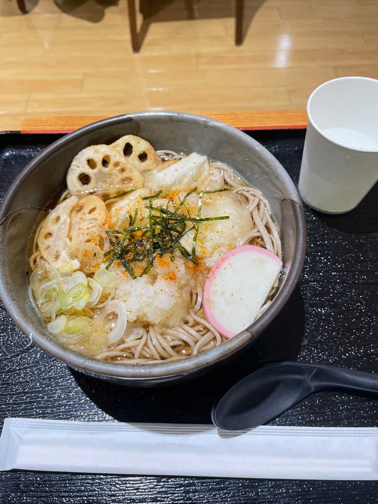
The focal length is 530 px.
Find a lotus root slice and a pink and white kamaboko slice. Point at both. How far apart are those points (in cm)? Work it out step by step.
Lotus root slice: pixel (58, 236), depth ≈ 35.8 cm
Pink and white kamaboko slice: pixel (239, 288), depth ≈ 32.9 cm
Gap in the image plane ≈ 12.4 cm
Depth gap = 35.8 - 32.9 = 2.9 cm
Distance = √(gap in the image plane² + depth gap²) = √(12.4² + 2.9²) = 12.7 cm
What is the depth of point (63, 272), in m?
0.34
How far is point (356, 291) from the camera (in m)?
0.36
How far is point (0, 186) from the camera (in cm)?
41.9
